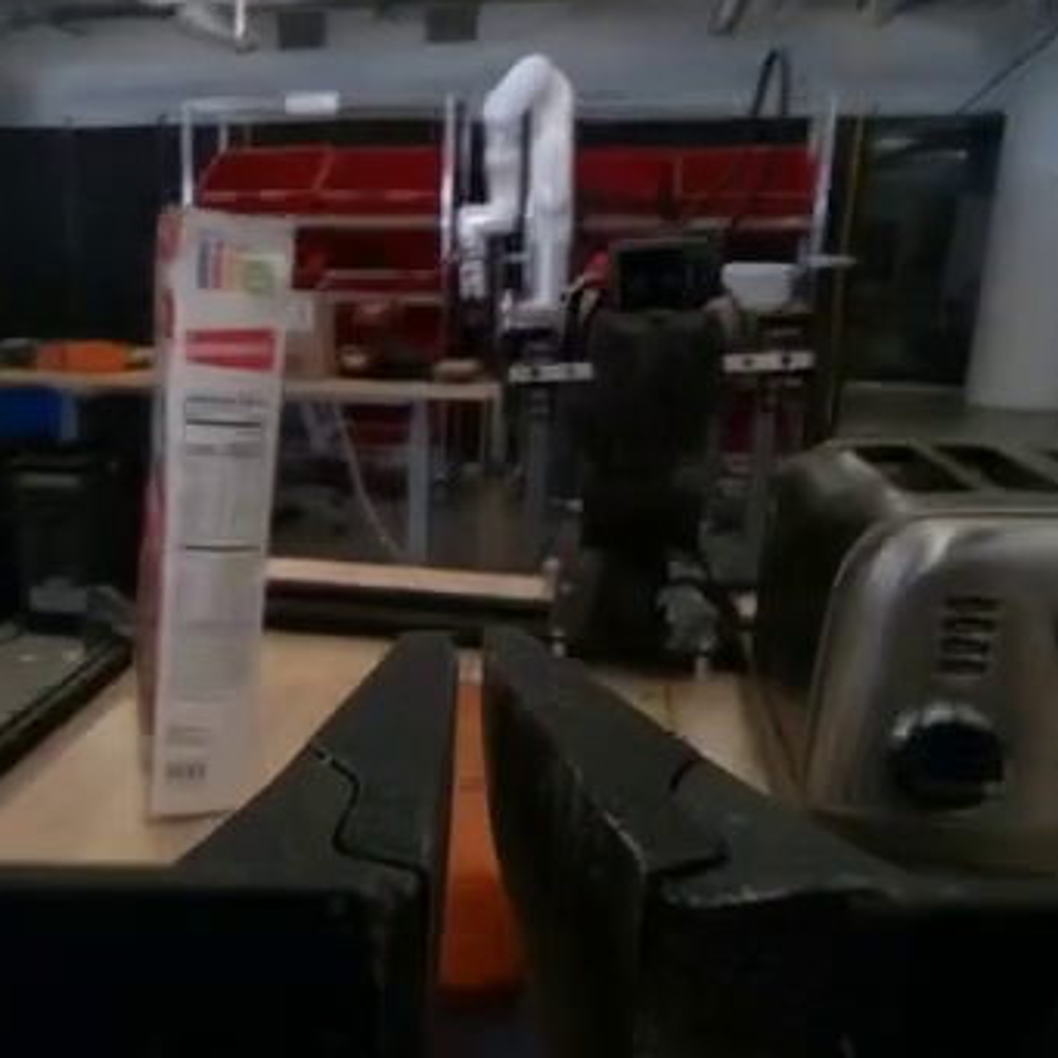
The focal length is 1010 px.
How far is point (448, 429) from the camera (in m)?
3.560
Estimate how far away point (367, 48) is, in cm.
527.6
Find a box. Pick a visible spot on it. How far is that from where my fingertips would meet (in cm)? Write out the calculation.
Where the fingertips would meet: at (485, 685), depth: about 11.0 cm
Box: at (221, 252), depth: about 47.8 cm
Ahead = object depth - fingertip depth = 47.8 - 11.0 = 36.8 cm
Right of the fingertips: about -9.1 cm
Down from the fingertips: about -14.1 cm
Distance = sqrt(ahead^2 + right^2 + down^2) = sqrt(36.8^2 + (-9.1)^2 + (-14.1)^2) = 40.4 cm
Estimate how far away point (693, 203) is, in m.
4.686
